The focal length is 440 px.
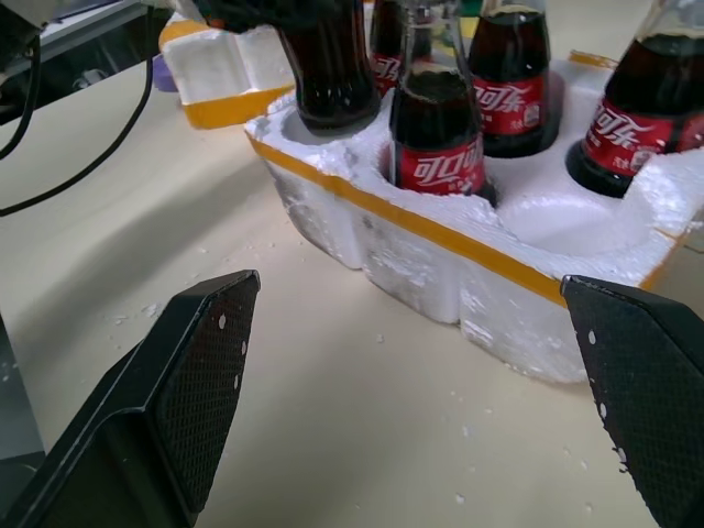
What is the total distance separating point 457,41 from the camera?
7.73 inches

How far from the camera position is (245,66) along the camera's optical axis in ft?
1.499

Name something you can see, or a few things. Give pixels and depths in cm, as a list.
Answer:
- crate (441, 265): 22.7 cm

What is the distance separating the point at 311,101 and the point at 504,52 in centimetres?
11.8

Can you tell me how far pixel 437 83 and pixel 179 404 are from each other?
7.31 inches

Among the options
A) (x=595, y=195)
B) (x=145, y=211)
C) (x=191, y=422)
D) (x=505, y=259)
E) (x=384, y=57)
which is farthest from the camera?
(x=145, y=211)

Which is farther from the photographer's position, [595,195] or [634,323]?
[595,195]

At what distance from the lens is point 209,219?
0.400 m

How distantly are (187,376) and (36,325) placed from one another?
367mm

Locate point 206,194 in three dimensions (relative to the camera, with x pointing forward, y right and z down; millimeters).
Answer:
(431, -140, -69)

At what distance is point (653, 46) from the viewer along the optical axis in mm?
197

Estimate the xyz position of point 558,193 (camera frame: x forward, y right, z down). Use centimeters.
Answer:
(25.0, 12.2, -4.1)

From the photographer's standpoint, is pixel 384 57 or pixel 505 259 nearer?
pixel 505 259

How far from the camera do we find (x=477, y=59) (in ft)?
0.823

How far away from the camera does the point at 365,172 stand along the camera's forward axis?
0.244m

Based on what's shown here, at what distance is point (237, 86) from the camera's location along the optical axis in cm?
47.1

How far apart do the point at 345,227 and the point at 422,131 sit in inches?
3.47

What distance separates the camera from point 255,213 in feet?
1.292
